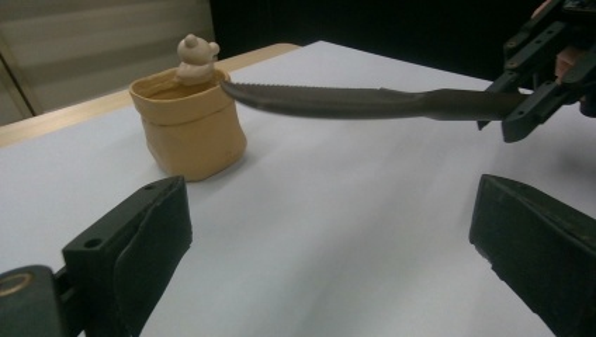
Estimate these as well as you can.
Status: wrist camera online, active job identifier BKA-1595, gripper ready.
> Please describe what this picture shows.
A dark, serrated knife is held by a black gripper at the right, with its tip near a tan container that has a small pale animal figure at its rim, while two dark gripper fingers appear in the foreground.
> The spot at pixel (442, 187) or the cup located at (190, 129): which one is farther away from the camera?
spot at pixel (442, 187)
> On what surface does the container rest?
A white tabletop
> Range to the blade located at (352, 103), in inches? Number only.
5.4
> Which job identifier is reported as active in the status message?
The active job identifier is BKA-1595.
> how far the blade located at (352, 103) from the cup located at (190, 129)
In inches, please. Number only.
5.5
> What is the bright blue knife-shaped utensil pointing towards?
The knife-shaped utensil is dark grey rather than bright blue, and it points towards the tan container.
